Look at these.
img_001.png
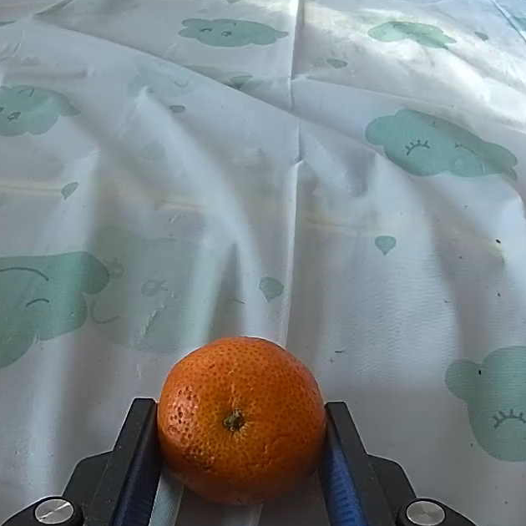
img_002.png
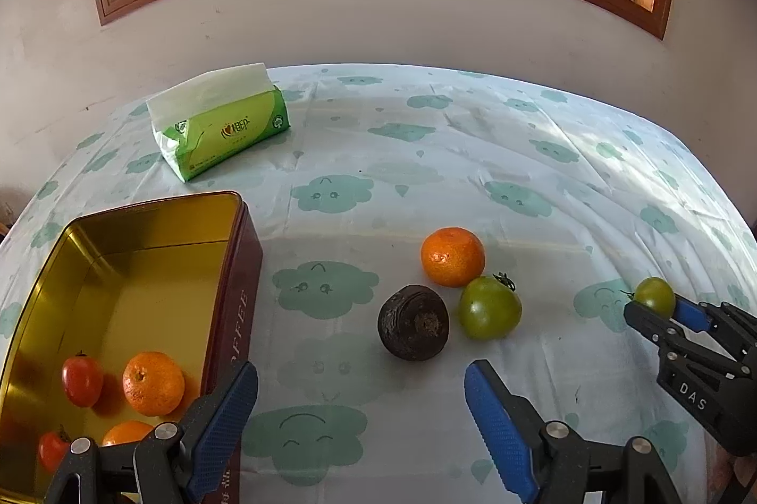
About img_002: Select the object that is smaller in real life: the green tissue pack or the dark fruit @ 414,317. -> the dark fruit
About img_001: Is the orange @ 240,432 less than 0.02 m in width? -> no
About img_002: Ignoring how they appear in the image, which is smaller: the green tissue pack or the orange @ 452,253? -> the orange
